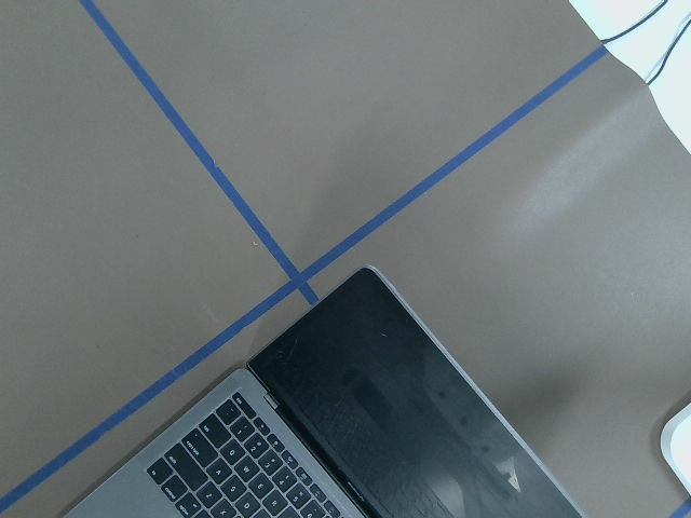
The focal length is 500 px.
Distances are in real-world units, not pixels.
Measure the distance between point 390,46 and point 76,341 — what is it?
40.6cm

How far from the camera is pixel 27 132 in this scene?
1.510ft

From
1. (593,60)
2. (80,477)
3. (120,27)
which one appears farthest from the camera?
(593,60)

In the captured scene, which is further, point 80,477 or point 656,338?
point 656,338

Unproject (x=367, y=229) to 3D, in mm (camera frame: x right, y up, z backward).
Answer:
(21, 30, -479)

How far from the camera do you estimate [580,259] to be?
49.4 cm

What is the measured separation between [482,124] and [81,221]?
392 millimetres

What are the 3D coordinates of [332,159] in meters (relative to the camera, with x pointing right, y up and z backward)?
(-0.013, 0.098, -0.483)

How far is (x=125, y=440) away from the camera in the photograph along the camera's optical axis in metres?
0.440

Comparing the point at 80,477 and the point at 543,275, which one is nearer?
the point at 80,477

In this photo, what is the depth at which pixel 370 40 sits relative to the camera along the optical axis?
1.637ft

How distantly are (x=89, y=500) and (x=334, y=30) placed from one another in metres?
0.485

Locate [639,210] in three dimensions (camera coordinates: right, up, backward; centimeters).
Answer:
(29.7, 5.1, -50.4)

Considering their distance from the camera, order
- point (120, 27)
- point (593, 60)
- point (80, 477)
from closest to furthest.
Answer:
point (80, 477) → point (120, 27) → point (593, 60)

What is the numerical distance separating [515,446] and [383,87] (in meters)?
0.350

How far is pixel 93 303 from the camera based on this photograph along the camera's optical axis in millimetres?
450

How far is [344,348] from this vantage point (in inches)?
13.76

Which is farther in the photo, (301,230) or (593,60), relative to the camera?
(593,60)

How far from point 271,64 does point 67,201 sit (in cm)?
23.0

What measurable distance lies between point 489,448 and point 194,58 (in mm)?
425

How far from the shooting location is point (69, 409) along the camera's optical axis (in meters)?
0.438

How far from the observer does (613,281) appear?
0.494m

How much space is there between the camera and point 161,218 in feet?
1.519
